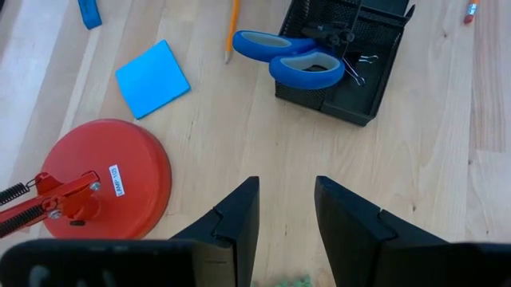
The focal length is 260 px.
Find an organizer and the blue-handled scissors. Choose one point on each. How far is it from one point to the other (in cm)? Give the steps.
Organizer: pixel (348, 100), depth: about 28.8 cm
Blue-handled scissors: pixel (304, 62), depth: about 17.1 cm
Gap across the image: about 7.1 cm
Depth gap = 28.8 - 17.1 = 11.7 cm
Total distance = sqrt(gap across the image^2 + depth gap^2) = sqrt(7.1^2 + 11.7^2) = 13.7 cm
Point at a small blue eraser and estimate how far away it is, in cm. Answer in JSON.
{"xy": [91, 15], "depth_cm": 34.5}
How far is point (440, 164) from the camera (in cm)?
27.1
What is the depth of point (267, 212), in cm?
28.0
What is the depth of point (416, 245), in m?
0.06
